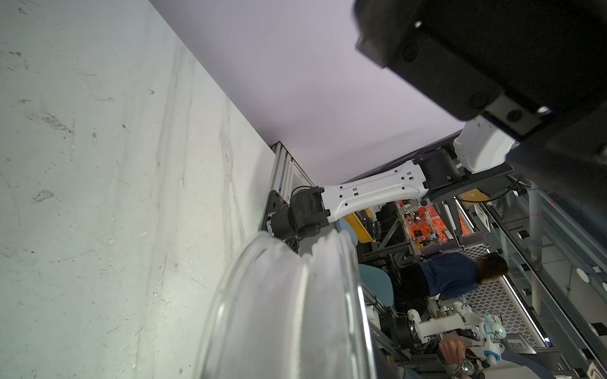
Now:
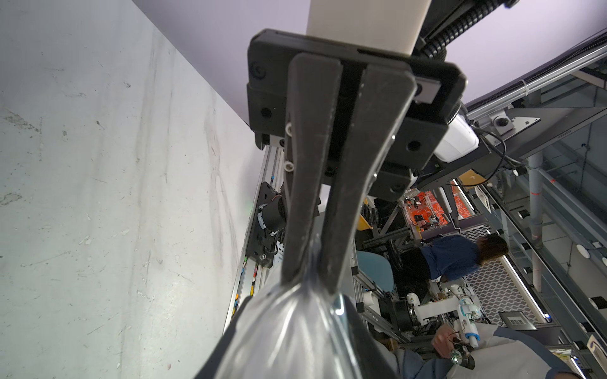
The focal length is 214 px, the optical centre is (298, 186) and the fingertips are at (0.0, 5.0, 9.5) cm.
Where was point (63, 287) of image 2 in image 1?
[86, 285]
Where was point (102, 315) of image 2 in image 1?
[121, 314]
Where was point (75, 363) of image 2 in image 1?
[94, 361]
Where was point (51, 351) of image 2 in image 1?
[73, 348]
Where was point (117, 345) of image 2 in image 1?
[133, 346]
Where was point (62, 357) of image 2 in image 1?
[82, 355]
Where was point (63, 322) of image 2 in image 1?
[85, 319]
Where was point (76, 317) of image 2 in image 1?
[97, 315]
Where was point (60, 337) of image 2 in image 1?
[82, 335]
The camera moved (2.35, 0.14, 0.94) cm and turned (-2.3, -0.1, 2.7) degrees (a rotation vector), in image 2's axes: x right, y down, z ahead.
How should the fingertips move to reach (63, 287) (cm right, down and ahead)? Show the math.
Match in image 1: (86, 285)
Lens distortion: small
Corrected for the turn = (86, 285) rotated by (2.3, 0.1, -2.7) degrees = (95, 284)
Parallax in x = 95 - 63 = 32 px
Pixels from centre = 95 - 298 = -203 px
Depth = (focal length * move right - pixels from centre * move ahead) / parallax = (214 * 2.35 - (-203) * 0.94) / 32 = (502.9 - (-190.82)) / 32 = 693.72 / 32 = 21.7 cm
Right of the camera ≈ -23.9 cm
Down from the camera ≈ 9.7 cm
From the fingertips = (right, down, depth) - fingertips = (-23.9, 9.7, 21.7) - (0.0, 5.0, 9.5) = (-23.9, 4.7, 12.2) cm
Between the fingers? no
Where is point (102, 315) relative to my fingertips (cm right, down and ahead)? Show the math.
Match in image 1: (121, 314)
Lens distortion: small
Corrected for the turn = (121, 314) rotated by (2.3, 0.1, -2.7) degrees = (132, 310)
Parallax in x = 132 - 102 = 30 px
Pixels from centre = 132 - 298 = -166 px
Depth = (focal length * move right - pixels from centre * move ahead) / parallax = (214 * 2.35 - (-166) * 0.94) / 30 = (502.9 - (-156.04)) / 30 = 658.94 / 30 = 22.0 cm
Right of the camera ≈ -20.2 cm
Down from the camera ≈ 12.4 cm
From the fingertips = (right, down, depth) - fingertips = (-20.2, 12.4, 22.0) - (0.0, 5.0, 9.5) = (-20.2, 7.4, 12.5) cm
Between the fingers? no
